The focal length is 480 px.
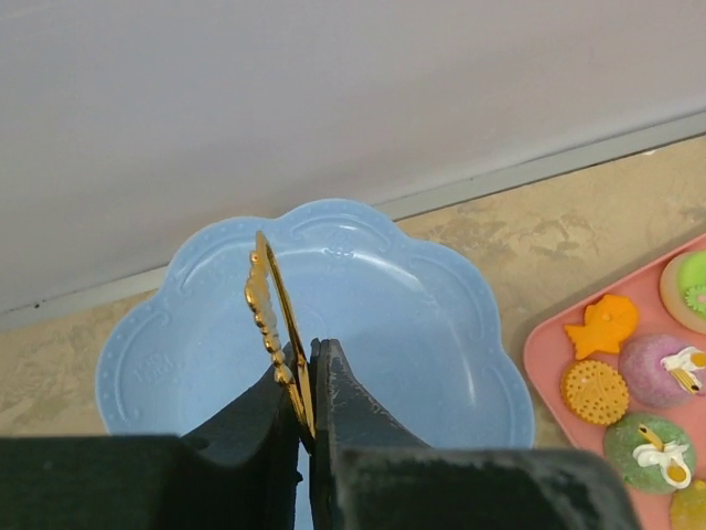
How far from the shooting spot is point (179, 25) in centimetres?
24.6

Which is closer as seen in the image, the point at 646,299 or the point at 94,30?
the point at 94,30

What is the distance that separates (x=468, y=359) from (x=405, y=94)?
0.730ft

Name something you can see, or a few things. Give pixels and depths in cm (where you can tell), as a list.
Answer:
- thin gold handle (264,296)
- top tier (406,321): 19.8 cm

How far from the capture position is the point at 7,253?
365mm

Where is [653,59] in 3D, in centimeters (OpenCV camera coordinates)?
(24.3, -16.6, 38.8)

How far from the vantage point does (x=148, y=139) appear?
0.308 meters

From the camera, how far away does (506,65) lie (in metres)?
0.347

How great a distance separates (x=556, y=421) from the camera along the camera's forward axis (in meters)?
0.361

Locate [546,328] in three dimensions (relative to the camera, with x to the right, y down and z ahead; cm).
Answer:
(15.6, 5.1, 38.6)

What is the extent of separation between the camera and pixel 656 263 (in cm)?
40.1

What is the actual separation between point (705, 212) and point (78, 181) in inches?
20.11

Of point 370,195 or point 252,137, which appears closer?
point 252,137

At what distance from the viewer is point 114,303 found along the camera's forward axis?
0.413m

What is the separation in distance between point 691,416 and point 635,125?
27.3 centimetres

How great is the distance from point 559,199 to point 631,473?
22.9cm

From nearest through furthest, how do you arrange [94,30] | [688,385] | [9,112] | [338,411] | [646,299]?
[338,411] → [94,30] → [9,112] → [688,385] → [646,299]

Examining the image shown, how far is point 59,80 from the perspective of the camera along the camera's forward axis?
0.252 meters
